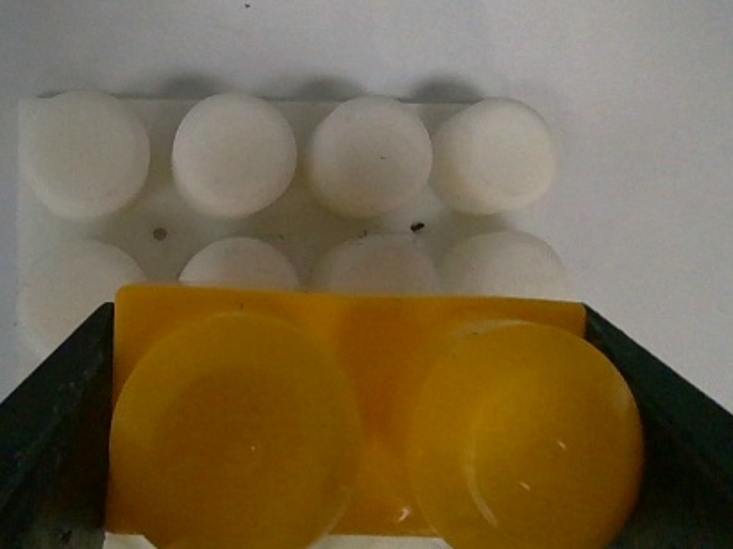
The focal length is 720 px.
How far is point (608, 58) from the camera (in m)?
0.204
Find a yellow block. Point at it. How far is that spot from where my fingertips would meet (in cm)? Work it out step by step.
Where the fingertips would meet: at (343, 331), depth ~ 10.2 cm
Yellow block: at (353, 433), depth ~ 7.5 cm
Ahead = object depth - fingertip depth = 7.5 - 10.2 = -2.7 cm
Right of the fingertips ~ -0.2 cm
Down from the fingertips ~ 0.6 cm
Distance = sqrt(ahead**2 + right**2 + down**2) = sqrt((-2.7)**2 + (-0.2)**2 + 0.6**2) = 2.8 cm
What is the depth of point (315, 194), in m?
0.164
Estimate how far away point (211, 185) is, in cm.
15.1
